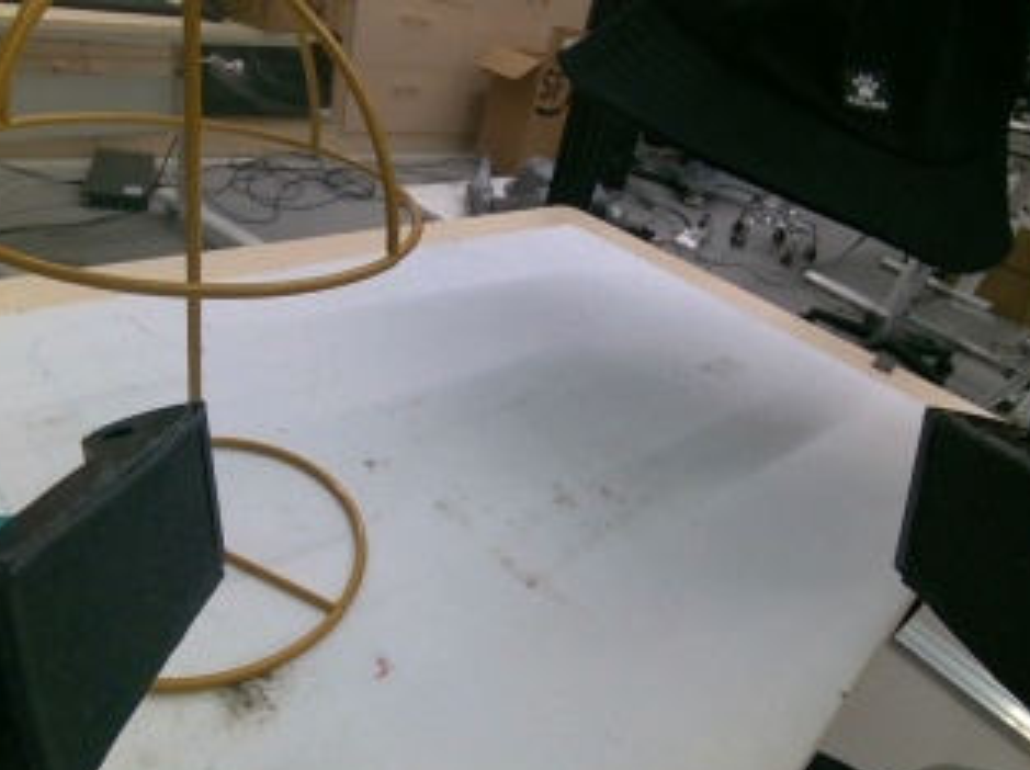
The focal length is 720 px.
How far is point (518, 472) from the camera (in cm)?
44.6
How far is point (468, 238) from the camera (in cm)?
76.8
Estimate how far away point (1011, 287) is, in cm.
300.2
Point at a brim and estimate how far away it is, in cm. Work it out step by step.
Location: (929, 205)
Endpoints: (569, 49), (1006, 216)
Size in the image = √((1006 - 569)² + (216 - 49)²) = 468 px
Physical size ≈ 26.9 cm
Depth = focal length · physical size / size in the image = 720 · 26.9 / 468 = 41.4 cm
